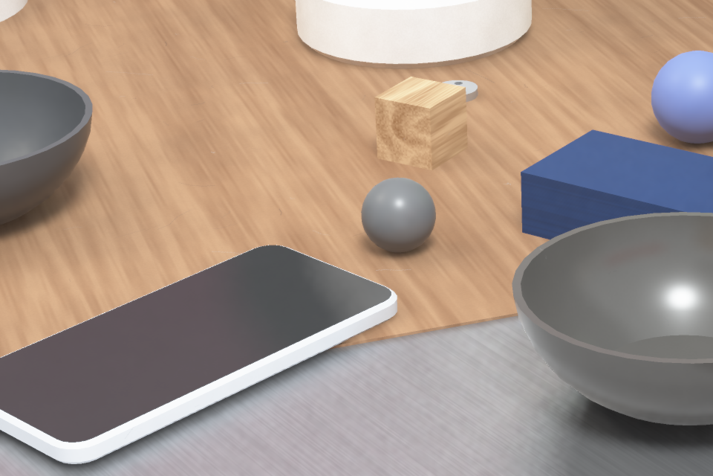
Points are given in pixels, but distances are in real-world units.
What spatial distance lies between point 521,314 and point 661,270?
87 mm

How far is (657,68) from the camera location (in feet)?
3.685

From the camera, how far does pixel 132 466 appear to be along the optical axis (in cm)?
80.7

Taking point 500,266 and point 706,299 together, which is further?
point 500,266

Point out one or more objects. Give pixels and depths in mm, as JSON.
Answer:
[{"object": "phone", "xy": [181, 350], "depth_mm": 863}, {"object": "cube", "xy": [421, 123], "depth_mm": 1019}]

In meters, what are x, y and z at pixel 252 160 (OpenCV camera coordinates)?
(-0.045, -0.034, 1.045)

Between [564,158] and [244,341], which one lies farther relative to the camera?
[564,158]

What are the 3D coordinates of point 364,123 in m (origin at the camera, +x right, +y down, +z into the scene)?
(0.004, -0.052, 1.079)

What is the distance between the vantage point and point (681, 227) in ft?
2.867

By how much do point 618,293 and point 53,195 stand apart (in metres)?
0.272

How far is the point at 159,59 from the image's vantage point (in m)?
1.169

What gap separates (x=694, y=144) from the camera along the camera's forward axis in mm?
1036

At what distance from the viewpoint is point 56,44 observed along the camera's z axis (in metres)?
1.196

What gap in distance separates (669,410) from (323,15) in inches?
16.21

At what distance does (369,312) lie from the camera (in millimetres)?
886

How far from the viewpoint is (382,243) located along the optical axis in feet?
3.084

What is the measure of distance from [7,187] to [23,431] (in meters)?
0.163
